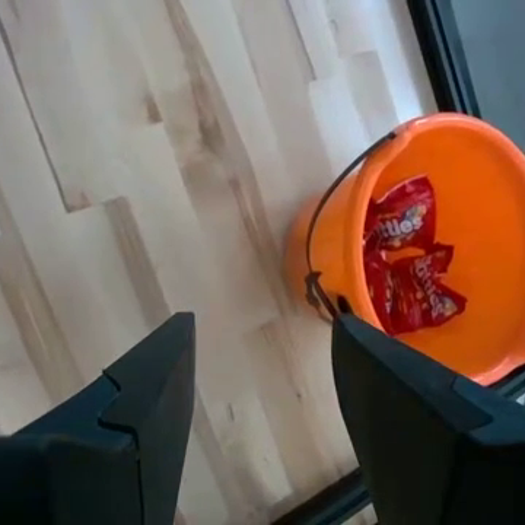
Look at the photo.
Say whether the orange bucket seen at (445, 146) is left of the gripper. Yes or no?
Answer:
no
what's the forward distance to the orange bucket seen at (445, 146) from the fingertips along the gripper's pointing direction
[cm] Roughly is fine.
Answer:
22 cm
